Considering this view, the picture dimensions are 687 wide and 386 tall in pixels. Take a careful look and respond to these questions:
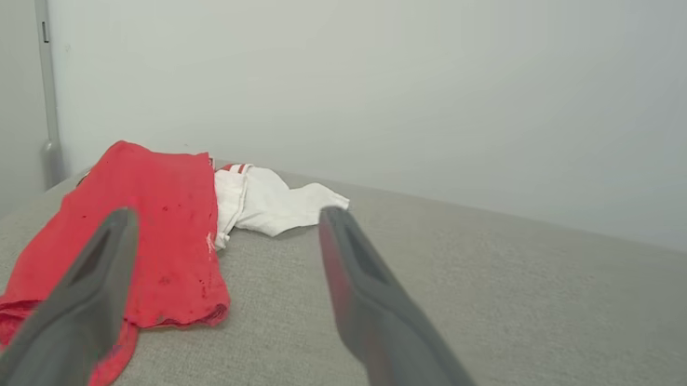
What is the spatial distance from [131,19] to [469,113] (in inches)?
22.71

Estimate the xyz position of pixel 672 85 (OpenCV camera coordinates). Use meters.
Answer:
(0.447, -0.150, 0.710)

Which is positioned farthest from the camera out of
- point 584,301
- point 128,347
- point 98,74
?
point 98,74

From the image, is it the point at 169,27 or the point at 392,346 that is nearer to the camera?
the point at 392,346

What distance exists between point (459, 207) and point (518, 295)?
0.171 meters

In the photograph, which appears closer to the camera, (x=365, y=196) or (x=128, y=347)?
(x=128, y=347)

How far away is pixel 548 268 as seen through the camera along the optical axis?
17.93 inches

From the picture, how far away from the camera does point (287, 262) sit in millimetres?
377

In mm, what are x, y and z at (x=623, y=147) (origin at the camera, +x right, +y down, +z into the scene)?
(402, -67, 749)

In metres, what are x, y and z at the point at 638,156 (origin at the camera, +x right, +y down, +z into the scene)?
(0.424, -0.054, 0.752)

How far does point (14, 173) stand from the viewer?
71.7cm

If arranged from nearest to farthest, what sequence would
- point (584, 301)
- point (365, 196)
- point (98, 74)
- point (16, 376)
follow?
point (16, 376) → point (584, 301) → point (365, 196) → point (98, 74)

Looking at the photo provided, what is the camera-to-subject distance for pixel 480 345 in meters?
0.335

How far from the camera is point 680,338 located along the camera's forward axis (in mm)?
394

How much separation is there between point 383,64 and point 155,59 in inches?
15.20

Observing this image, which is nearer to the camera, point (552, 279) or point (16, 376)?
point (16, 376)

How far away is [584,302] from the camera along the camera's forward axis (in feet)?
1.348

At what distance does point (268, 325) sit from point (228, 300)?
3.2cm

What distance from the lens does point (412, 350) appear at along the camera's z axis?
0.232 feet

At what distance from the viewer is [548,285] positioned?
0.426 metres

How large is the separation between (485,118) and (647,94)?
212 millimetres

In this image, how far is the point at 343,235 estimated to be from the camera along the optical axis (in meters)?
0.094

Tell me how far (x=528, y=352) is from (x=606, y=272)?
0.589ft
